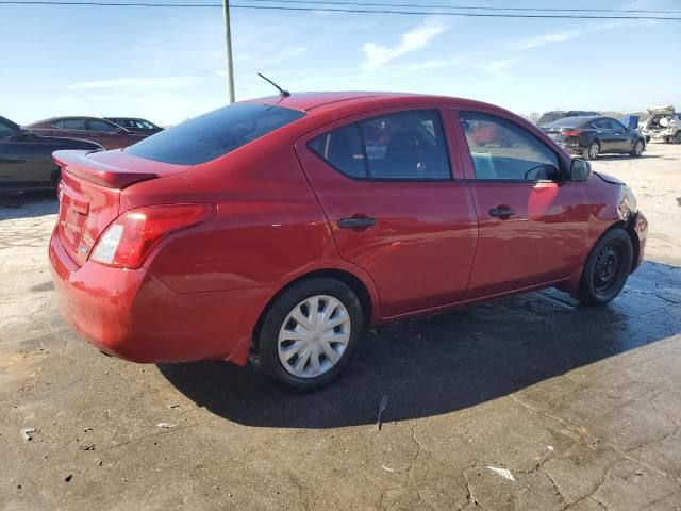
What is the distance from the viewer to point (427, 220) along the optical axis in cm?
345

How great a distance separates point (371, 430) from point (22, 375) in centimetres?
218

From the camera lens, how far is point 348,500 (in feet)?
7.85

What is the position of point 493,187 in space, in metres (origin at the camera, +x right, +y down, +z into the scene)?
(1.04, -0.46, 3.82)

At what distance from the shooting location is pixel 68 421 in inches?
116

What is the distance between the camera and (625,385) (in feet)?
11.5

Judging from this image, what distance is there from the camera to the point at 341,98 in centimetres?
356

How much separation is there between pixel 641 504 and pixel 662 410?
3.22ft

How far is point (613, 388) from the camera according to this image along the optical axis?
3.46 metres

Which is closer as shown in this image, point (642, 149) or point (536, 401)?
point (536, 401)

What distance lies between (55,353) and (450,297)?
8.74ft

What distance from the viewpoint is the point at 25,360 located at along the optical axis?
3643 mm

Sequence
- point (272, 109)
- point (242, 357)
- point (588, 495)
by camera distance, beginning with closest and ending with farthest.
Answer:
point (588, 495)
point (242, 357)
point (272, 109)

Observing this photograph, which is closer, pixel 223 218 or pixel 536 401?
pixel 223 218

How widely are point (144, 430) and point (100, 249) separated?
3.13 ft

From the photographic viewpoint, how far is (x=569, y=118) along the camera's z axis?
20.9 meters

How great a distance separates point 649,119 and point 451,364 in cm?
3875

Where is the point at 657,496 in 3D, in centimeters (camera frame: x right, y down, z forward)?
(139, 106, 246)

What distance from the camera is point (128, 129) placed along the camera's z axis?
56.3 feet

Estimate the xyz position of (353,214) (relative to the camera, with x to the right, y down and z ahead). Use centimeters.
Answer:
(7, -23, 314)

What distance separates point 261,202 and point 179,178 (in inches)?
16.4

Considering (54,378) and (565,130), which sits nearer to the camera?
(54,378)

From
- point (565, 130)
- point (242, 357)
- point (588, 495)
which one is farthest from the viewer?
point (565, 130)
